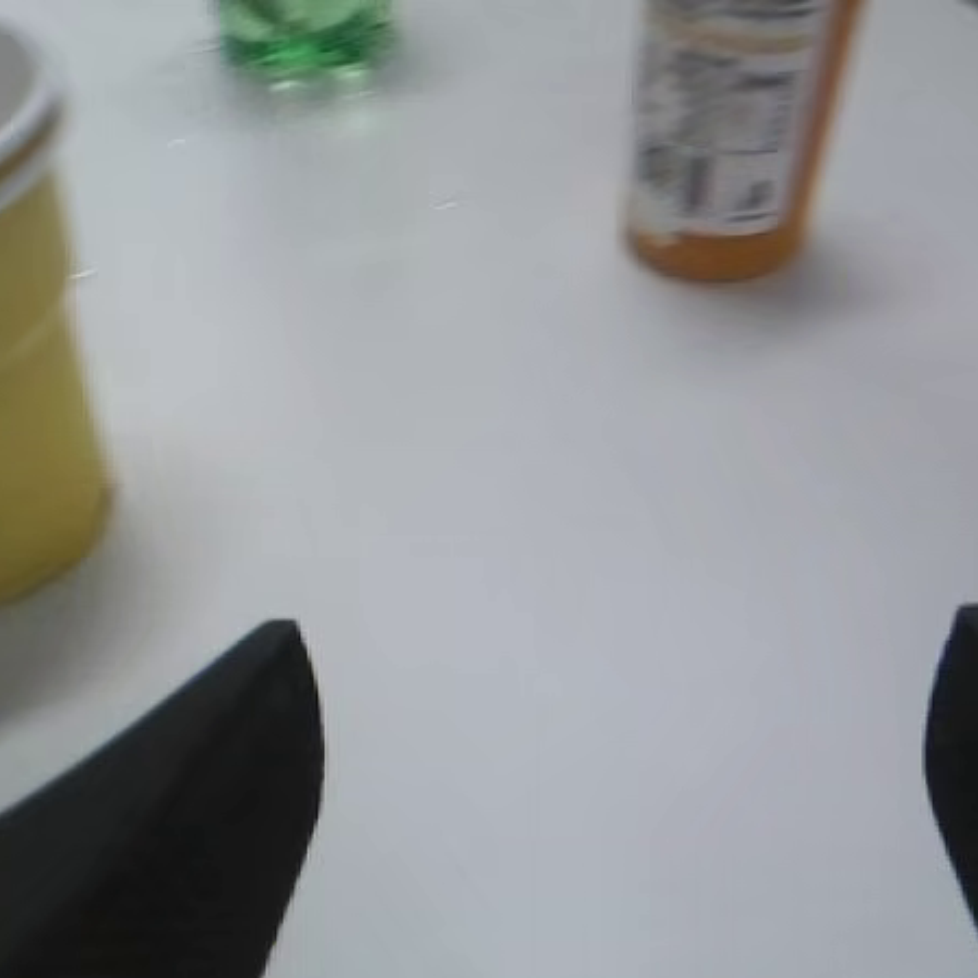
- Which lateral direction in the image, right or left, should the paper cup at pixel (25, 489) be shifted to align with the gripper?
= right
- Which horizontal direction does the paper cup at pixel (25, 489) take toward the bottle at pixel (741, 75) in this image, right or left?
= right
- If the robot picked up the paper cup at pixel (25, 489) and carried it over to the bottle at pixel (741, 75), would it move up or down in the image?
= up
